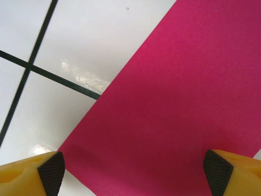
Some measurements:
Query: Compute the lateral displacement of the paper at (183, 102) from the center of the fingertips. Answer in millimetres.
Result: right: 31
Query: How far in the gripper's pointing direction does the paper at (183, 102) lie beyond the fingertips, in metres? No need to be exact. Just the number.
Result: 0.02
